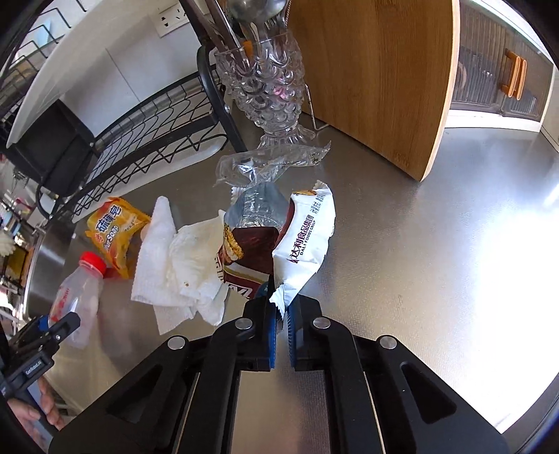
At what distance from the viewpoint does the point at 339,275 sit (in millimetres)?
150

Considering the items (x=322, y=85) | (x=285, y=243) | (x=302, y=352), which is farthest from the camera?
(x=322, y=85)

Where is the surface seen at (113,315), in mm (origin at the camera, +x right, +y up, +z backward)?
(-191, -99, -179)

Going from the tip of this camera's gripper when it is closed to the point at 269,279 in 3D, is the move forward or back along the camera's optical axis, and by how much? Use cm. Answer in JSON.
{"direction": "back", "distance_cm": 2.5}

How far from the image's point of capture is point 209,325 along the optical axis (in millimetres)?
153

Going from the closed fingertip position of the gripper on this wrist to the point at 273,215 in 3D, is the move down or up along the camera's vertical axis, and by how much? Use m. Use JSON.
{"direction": "up", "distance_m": 0.044}

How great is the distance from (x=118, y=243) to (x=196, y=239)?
101mm

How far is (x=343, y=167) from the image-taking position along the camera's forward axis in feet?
0.655

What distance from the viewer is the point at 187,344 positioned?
6.4 cm

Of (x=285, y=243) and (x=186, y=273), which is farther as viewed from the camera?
(x=186, y=273)

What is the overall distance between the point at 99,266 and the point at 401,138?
35.7 cm

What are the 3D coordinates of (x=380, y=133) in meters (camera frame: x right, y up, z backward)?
(0.095, 0.090, -0.171)

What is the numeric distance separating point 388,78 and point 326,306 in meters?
0.177

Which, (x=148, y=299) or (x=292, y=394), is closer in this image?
(x=292, y=394)

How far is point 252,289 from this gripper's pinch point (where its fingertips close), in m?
0.027

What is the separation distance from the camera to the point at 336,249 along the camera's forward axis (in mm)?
161

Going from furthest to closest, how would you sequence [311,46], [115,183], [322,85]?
[115,183], [322,85], [311,46]

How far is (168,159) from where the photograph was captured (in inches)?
8.79

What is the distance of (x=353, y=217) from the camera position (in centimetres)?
17.1

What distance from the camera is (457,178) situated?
0.527ft

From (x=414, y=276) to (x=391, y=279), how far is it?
1.9cm

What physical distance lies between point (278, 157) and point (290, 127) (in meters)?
0.041

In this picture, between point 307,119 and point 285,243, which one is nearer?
point 285,243

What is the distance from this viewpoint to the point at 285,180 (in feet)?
0.684

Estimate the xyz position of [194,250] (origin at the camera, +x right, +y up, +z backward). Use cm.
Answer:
(-7.1, -1.8, -17.1)

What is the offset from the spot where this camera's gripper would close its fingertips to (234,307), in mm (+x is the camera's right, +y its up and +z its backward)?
(-35, -23, -28)

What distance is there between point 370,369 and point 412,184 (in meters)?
0.171
